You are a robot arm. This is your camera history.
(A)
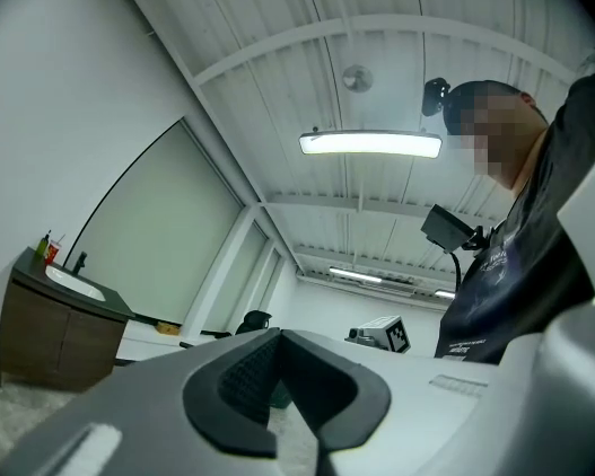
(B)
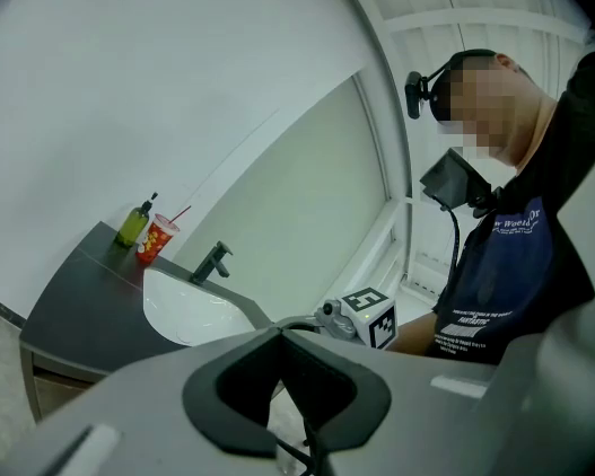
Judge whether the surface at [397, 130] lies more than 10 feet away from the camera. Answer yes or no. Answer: no
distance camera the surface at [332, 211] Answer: 4.6 feet
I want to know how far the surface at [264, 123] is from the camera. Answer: 2.1 feet
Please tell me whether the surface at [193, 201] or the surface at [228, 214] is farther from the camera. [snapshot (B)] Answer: the surface at [228, 214]
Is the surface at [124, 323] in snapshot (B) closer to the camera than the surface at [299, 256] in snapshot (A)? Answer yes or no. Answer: yes
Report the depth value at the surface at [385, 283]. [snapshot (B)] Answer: 10.9 feet
